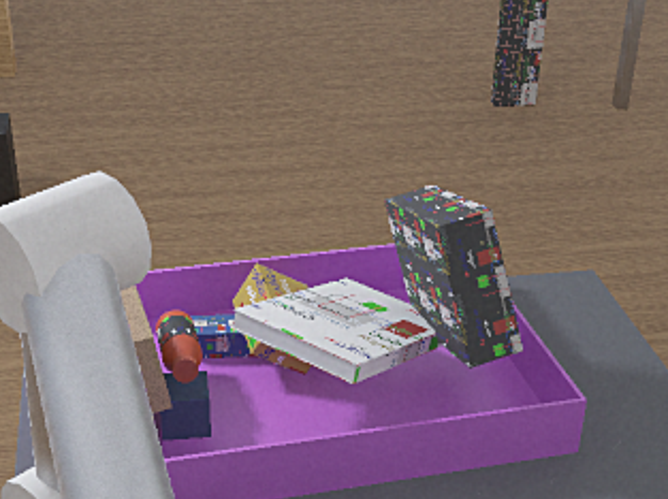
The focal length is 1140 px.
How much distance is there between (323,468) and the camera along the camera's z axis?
1229 millimetres

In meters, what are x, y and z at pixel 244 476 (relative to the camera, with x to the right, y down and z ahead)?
(-0.096, 0.243, 1.206)

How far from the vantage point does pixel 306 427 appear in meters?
1.341

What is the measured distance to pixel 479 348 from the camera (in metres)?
1.267

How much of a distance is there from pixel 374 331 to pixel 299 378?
15.0cm

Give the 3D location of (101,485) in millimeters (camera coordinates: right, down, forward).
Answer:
(-155, 157, 749)

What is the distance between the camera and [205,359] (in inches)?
57.56

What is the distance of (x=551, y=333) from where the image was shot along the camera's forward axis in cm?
153.9

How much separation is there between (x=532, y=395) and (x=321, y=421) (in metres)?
0.268

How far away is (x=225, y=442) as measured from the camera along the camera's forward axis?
4.308 feet

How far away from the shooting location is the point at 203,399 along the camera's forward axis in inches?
50.91

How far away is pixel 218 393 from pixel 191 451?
0.115m

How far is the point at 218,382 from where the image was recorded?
1.417 m

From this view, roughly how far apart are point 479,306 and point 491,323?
2.6 cm
